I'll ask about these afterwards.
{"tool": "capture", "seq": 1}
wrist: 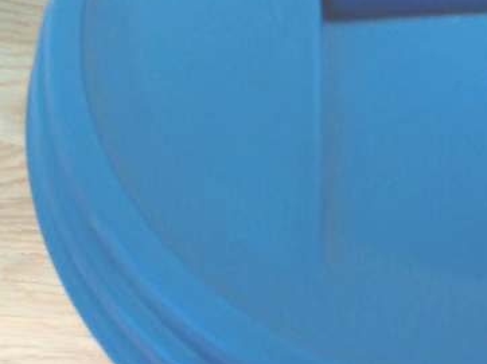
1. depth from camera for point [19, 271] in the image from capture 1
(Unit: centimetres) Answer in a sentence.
The distance between the lens and point [19, 271] in the image from capture 1 is 32.1 centimetres.
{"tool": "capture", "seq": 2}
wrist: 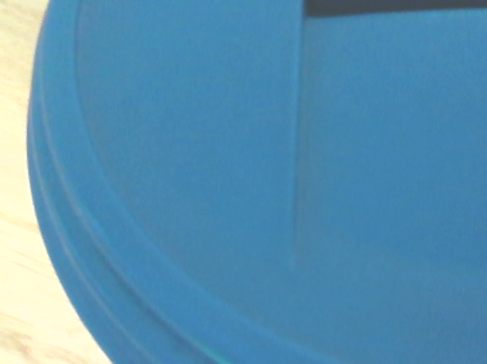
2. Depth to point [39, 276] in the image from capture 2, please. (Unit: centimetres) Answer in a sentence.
The camera sees point [39, 276] in the image from capture 2 at a depth of 36.1 centimetres.
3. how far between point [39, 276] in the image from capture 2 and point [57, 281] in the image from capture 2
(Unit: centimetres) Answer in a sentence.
From point [39, 276] in the image from capture 2 to point [57, 281] in the image from capture 2 it is 0.8 centimetres.
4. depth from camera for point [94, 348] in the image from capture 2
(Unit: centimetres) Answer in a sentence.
Point [94, 348] in the image from capture 2 sits 35.6 centimetres from the camera.
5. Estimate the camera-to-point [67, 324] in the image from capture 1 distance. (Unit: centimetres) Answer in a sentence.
The camera sees point [67, 324] in the image from capture 1 at a depth of 30.9 centimetres.
